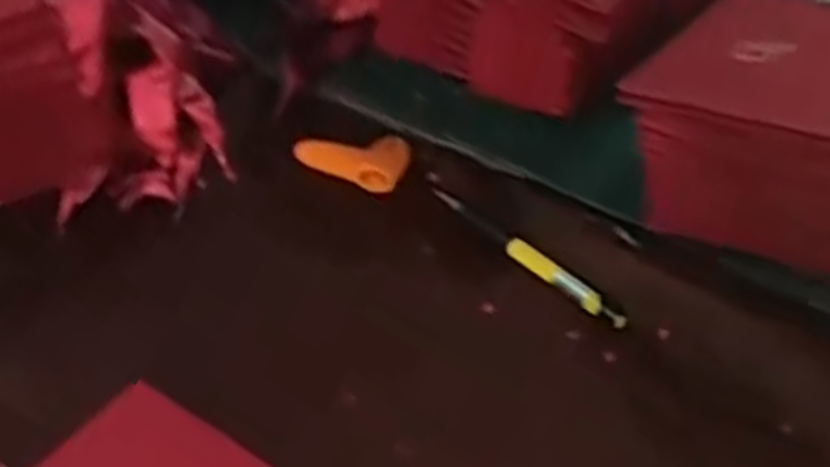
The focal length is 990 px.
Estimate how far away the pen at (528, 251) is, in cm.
52.5
